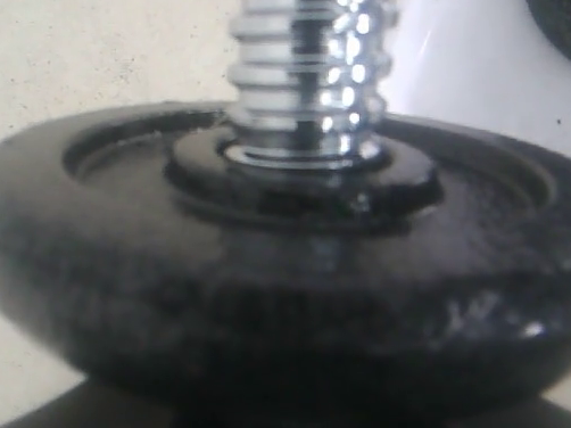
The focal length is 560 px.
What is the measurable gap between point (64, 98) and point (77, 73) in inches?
0.50

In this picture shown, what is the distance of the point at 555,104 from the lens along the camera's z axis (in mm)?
210

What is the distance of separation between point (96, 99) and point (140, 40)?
1.27 inches

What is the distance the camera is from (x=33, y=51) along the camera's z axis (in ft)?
0.821

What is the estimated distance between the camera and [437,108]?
21.7 centimetres

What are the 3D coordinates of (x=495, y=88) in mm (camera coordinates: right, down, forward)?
(80, -48, 216)

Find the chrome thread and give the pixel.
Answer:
(304,50)

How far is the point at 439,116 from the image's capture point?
0.709ft

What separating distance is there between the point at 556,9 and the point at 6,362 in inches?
9.71

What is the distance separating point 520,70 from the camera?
0.707 ft

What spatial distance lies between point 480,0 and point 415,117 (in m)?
0.057

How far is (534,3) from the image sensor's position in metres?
0.212

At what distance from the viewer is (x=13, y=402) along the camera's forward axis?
216 millimetres

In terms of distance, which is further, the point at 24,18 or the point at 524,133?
the point at 24,18

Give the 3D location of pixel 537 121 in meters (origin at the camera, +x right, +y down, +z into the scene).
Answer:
(0.094, -0.035, 0.210)

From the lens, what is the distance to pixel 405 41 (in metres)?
0.225
